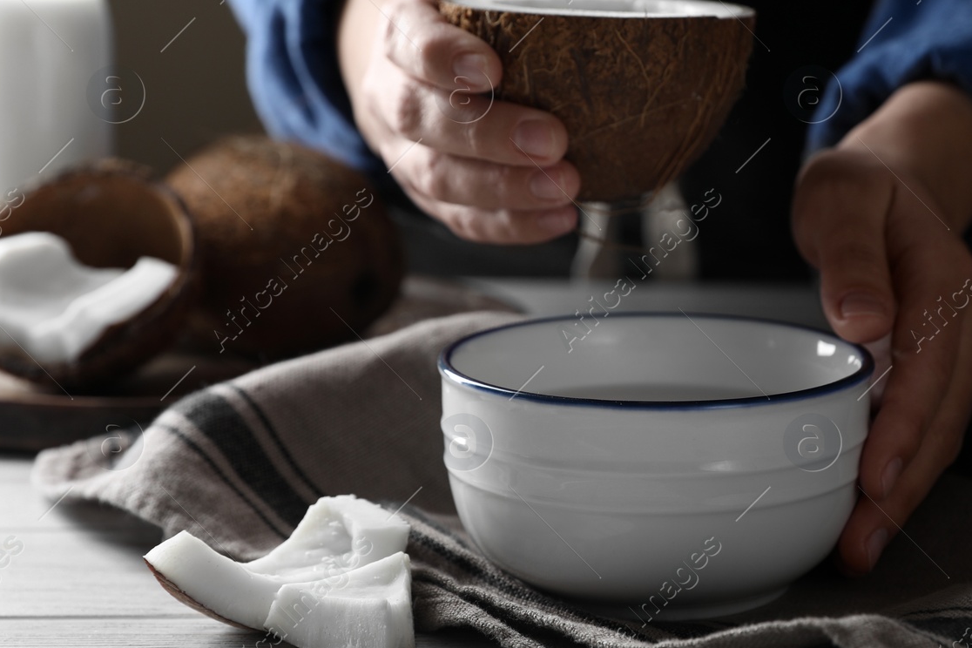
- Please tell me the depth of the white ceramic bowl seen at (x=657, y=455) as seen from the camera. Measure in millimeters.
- Roughly 611 mm from the viewpoint.
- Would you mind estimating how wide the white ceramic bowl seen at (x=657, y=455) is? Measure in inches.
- Approximately 5.2 in.
